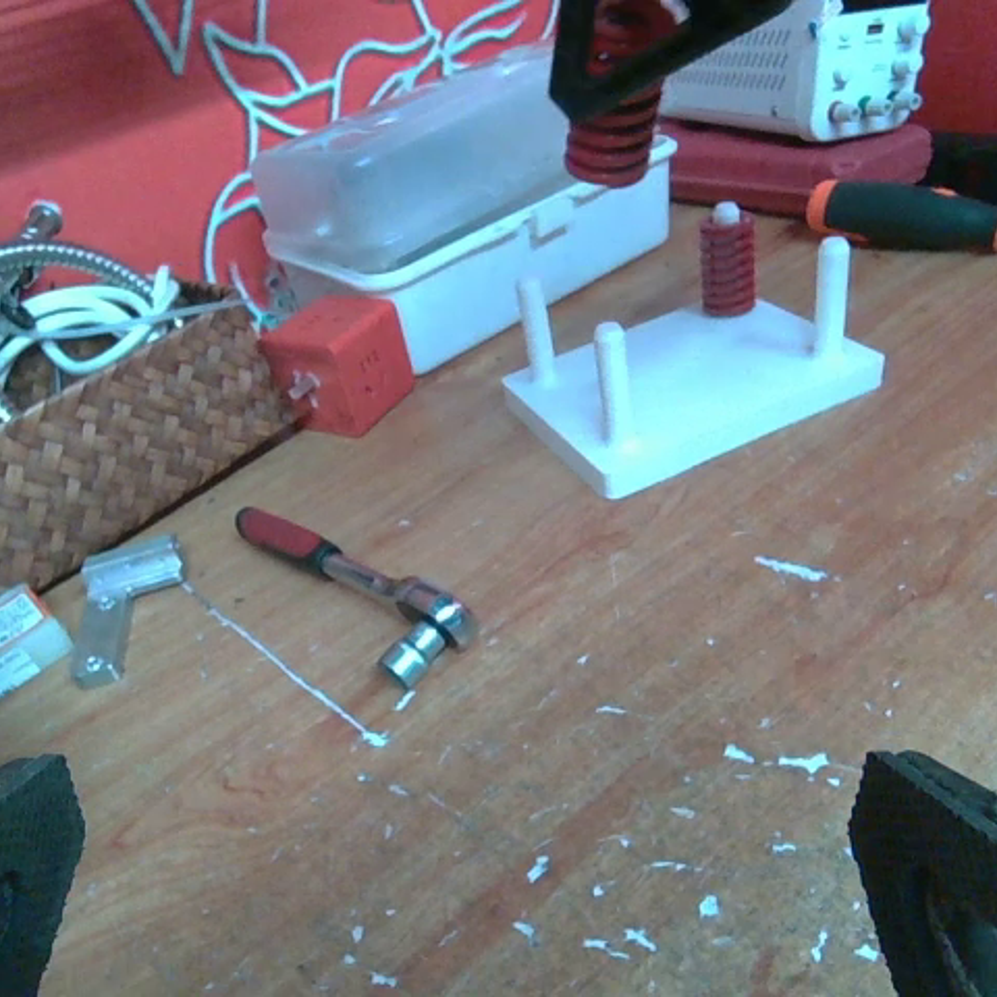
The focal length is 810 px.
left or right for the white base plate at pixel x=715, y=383 Should be right.
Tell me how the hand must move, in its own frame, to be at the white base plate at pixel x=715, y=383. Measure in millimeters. The fingertips will meet the white base plate at pixel x=715, y=383 after a gripper-frame move of 125 mm to the right, 48 mm down and 326 mm forward.
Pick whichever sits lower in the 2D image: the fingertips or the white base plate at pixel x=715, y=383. In the 2D image, the fingertips appear lower than the white base plate at pixel x=715, y=383.
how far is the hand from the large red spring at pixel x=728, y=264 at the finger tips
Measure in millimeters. Around 411 mm to the large red spring at pixel x=728, y=264.
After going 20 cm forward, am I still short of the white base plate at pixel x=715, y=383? yes
